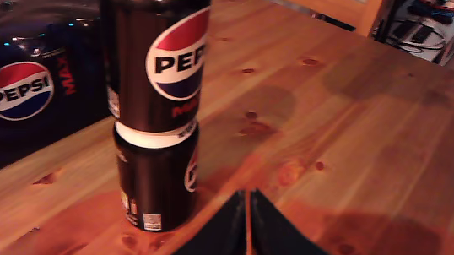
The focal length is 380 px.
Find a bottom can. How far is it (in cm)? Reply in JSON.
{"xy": [156, 162], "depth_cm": 27.8}
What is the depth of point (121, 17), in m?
0.210
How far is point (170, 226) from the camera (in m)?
0.330
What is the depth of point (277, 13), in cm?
74.2
